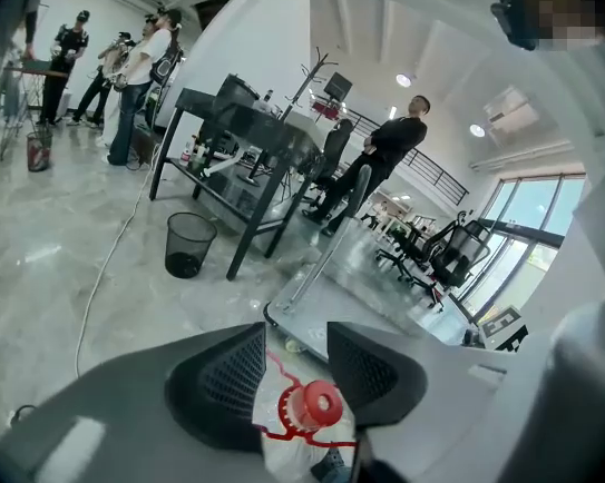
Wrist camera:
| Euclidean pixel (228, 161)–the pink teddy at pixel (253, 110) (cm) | no pink teddy in view |
| pixel of the black bin | (188, 245) |
| depth reading for pixel (446, 212) (cm) | 530.0 |
